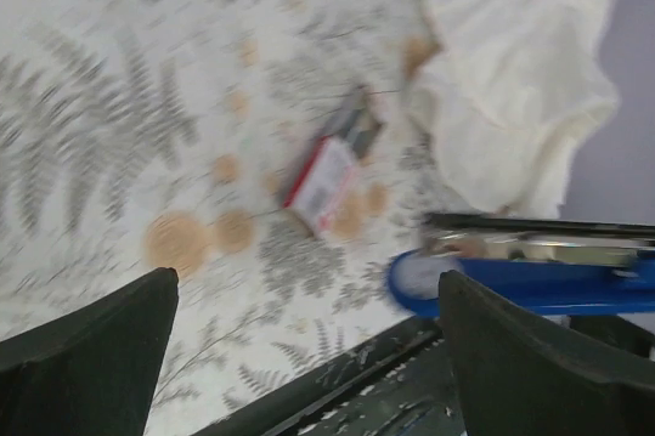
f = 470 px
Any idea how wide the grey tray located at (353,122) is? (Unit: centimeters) approximately 3.8 cm
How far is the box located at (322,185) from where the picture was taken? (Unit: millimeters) approximately 329 mm
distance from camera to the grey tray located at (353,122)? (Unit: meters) approximately 0.376 m
